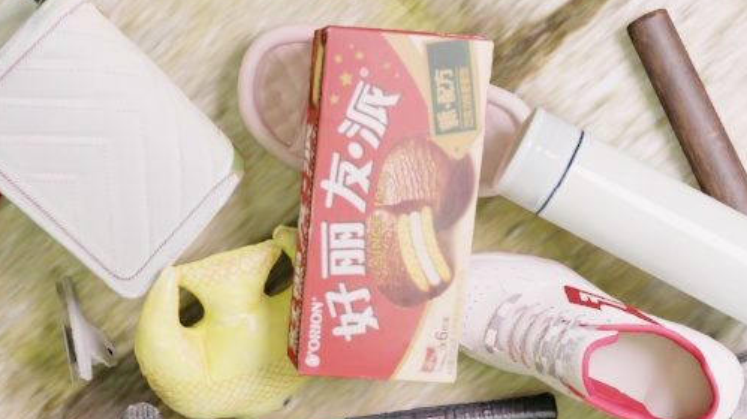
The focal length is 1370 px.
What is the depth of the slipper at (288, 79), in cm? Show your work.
Opposite edges: (239, 66), (513, 157)
Physical size across the view ≈ 20.7 cm
Size in the image = sqrt((513 - 239)^2 + (157 - 66)^2) = 289 px
Depth = focal length * physical size / size in the image = 1370 * 20.7 / 289 = 98.1 cm
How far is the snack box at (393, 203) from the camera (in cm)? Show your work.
Opposite edges: (405, 32), (371, 378)
Physical size across the view ≈ 23.8 cm
Size in the image = sqrt((405 - 371)^2 + (378 - 32)^2) = 348 px
Depth = focal length * physical size / size in the image = 1370 * 23.8 / 348 = 93.7 cm
